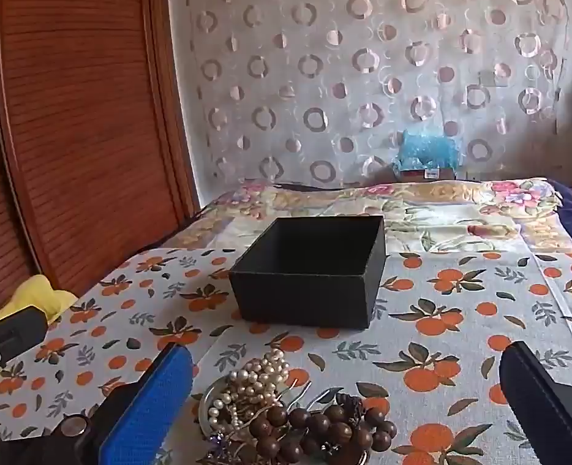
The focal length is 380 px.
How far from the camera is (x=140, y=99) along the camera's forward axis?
1283 mm

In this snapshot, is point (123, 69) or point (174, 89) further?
point (174, 89)

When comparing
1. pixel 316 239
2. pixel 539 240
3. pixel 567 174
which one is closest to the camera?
pixel 316 239

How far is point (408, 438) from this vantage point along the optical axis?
0.691 feet

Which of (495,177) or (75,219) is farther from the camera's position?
(495,177)

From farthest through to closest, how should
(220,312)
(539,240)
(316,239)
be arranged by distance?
(539,240)
(316,239)
(220,312)

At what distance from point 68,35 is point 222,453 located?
119.7 cm

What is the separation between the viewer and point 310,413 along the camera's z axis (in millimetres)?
223

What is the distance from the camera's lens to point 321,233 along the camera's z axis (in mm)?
432

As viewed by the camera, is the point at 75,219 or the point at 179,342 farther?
the point at 75,219

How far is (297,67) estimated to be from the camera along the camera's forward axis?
2.075 m

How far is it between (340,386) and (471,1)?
7.067 feet

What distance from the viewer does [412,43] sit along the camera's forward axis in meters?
1.833

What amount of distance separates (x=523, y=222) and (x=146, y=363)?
1.174 m

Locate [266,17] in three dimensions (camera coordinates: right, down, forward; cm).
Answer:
(-16.3, -127.9, 200.0)

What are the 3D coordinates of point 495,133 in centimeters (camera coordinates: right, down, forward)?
(117.0, -57.9, 185.2)

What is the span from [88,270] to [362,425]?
1068mm

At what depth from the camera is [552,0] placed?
142.2cm

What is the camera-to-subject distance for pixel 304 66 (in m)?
2.061

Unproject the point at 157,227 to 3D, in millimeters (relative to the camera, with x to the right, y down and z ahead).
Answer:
(-497, -20, 1399)

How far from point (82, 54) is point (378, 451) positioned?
4.151 feet

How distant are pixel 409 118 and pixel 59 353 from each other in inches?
82.05

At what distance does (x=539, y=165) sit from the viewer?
1813 mm
